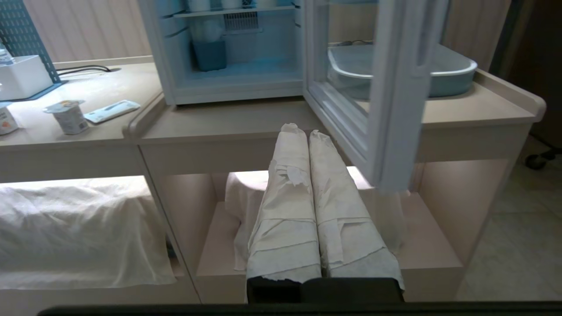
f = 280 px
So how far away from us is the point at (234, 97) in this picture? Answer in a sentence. It's 706 mm away.
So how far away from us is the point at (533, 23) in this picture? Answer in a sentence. It's 2083 mm away.
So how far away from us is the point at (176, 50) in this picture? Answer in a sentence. It's 696 mm away.
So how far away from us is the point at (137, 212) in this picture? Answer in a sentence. It's 871 mm away.
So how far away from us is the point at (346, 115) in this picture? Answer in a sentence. It's 454 mm away.
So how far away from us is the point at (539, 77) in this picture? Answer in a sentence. It's 2036 mm away.
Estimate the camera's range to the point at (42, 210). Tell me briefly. Around 919 mm.
